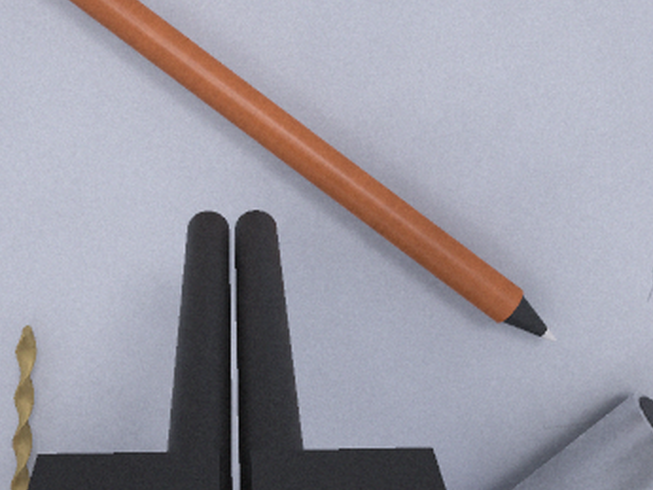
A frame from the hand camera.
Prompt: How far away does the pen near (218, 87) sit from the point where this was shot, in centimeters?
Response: Somewhere near 16.3 cm.

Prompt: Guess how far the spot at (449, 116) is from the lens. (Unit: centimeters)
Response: Its depth is about 16.8 cm.

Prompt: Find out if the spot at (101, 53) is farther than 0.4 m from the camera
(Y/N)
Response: N

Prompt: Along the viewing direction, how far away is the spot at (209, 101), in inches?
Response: It's about 6.5 in away.

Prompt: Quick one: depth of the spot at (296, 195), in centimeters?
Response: Maybe 17.6 cm.

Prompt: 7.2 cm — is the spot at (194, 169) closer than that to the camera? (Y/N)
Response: N

